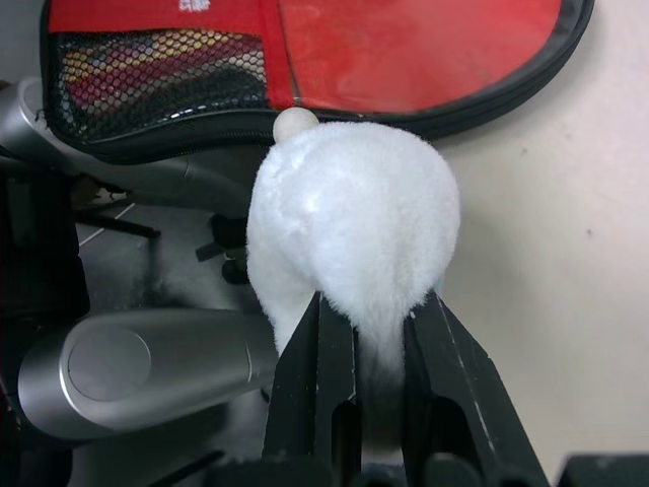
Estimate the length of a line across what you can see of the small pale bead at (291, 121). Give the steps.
Actual span ≈ 1.1 cm
Edges: (273, 131), (310, 113)
Span in the image = √((310 − 273)² + (131 − 113)²) = 41 px
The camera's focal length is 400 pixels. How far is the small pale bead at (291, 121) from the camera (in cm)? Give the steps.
Depth = focal length × actual span ÷ span in the image = 400 × 1.1 ÷ 41 = 10.7 cm
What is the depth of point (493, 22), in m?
0.193
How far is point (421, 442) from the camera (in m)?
0.067
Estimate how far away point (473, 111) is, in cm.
18.2
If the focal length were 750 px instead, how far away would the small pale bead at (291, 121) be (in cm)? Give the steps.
Depth = focal length × actual span ÷ span in the image = 750 × 1.1 ÷ 41 = 20.1 cm
